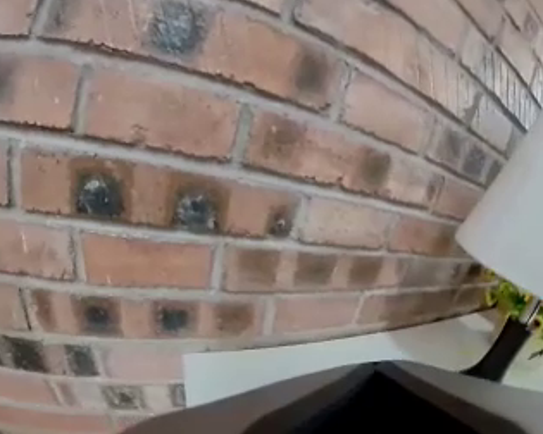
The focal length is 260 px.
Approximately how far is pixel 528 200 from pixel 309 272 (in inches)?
8.59

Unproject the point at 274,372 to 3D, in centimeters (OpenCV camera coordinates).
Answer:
(-0.5, 16.5, 25.8)

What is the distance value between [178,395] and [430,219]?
0.39 meters

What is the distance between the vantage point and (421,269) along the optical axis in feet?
1.06

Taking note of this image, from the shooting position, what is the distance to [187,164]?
207 millimetres

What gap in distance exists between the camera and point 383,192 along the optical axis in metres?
0.26

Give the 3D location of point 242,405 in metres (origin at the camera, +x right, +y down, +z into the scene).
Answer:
(-0.012, 0.053, 0.067)

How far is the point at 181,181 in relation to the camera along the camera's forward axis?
21.1 cm

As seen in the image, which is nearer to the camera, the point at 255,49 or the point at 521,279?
the point at 521,279

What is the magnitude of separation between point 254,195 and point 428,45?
0.745 feet

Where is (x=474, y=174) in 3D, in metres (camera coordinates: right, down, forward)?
(0.275, -0.065, 0.285)

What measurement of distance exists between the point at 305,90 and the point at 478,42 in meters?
0.23

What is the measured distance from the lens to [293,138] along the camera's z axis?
21.8cm

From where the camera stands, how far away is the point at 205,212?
0.22 meters

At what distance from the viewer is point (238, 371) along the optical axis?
0.837ft

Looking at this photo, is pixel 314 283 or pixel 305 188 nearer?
pixel 305 188

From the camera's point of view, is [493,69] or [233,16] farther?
[493,69]

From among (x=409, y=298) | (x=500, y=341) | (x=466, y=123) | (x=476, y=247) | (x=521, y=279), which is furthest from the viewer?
(x=409, y=298)

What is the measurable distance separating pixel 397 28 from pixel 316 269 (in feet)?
0.84

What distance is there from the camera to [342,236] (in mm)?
267

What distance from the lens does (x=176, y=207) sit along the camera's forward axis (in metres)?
0.22

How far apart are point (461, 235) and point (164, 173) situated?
258 mm

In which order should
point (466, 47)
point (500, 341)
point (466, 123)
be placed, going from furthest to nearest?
1. point (466, 123)
2. point (466, 47)
3. point (500, 341)
